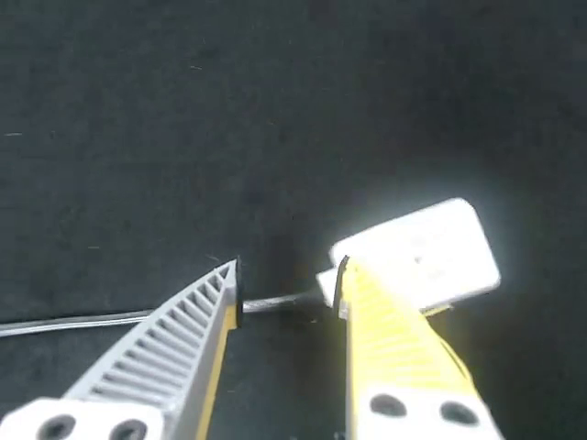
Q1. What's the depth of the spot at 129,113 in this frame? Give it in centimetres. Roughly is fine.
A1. about 17 cm

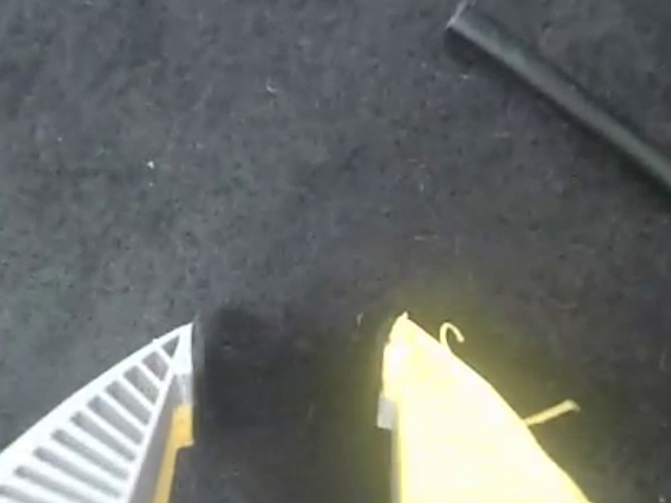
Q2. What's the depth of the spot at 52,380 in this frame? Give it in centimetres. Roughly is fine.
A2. about 12 cm

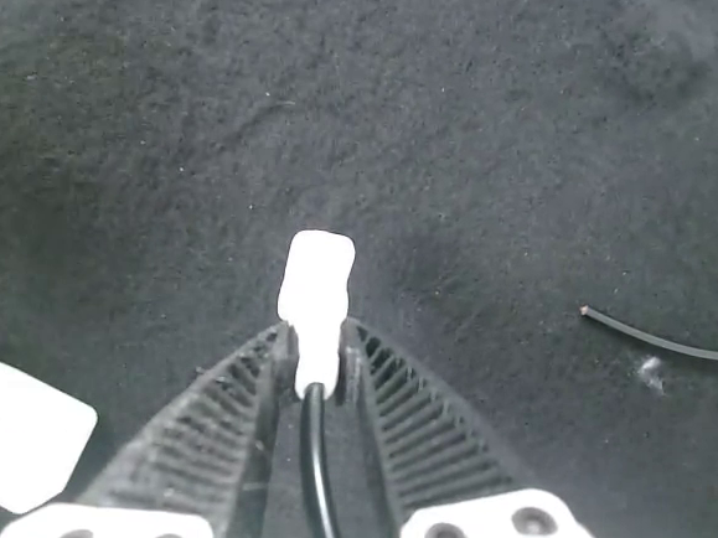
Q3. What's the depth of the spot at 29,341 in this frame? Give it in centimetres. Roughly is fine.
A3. about 18 cm

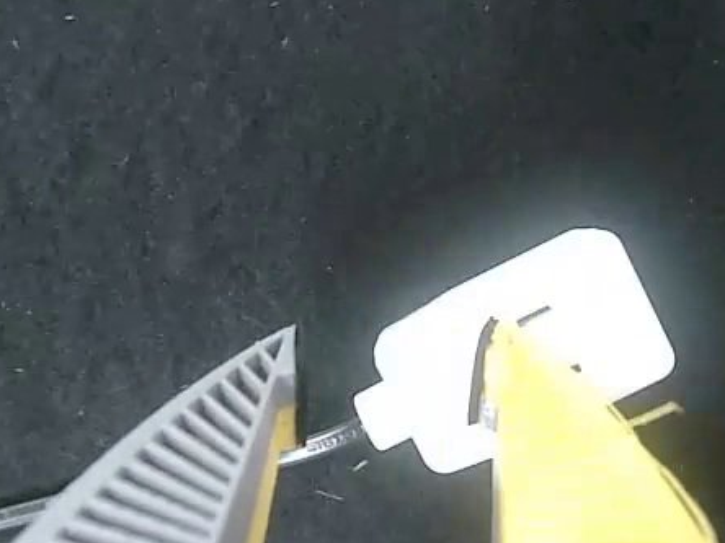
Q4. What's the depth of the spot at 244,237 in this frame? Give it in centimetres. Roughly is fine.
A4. about 15 cm

